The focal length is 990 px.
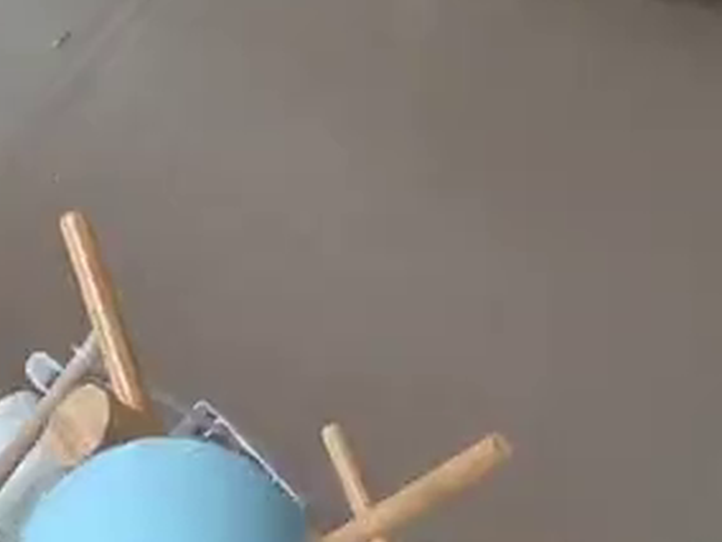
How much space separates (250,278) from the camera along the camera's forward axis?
77.5 centimetres

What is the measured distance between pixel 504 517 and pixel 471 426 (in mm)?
63

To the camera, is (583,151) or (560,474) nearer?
(560,474)

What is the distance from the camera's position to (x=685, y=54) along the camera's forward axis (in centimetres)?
66.3

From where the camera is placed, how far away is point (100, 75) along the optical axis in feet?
3.48

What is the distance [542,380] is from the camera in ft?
1.96

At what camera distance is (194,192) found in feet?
2.85

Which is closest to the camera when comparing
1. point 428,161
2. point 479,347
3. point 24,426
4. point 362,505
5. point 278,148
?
point 362,505

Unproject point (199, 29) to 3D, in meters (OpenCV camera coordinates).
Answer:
(-0.163, -0.242, 0.993)

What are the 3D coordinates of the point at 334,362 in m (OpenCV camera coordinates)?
(-0.020, 0.064, 0.688)

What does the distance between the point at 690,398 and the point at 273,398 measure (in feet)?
0.92

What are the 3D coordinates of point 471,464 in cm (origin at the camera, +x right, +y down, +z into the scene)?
(3.4, 6.0, 31.0)

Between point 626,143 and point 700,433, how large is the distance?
20.1 cm

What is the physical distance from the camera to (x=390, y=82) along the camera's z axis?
2.627ft

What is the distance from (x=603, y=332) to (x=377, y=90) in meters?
0.30

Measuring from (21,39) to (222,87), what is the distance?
443 mm

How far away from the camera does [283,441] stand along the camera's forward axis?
0.68 metres

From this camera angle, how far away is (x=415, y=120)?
763 millimetres

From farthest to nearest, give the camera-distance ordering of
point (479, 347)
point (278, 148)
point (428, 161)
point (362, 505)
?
point (278, 148) → point (428, 161) → point (479, 347) → point (362, 505)

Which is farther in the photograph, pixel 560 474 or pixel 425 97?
pixel 425 97

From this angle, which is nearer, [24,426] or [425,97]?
[24,426]

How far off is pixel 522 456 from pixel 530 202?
0.18 metres

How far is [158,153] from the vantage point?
0.93 m
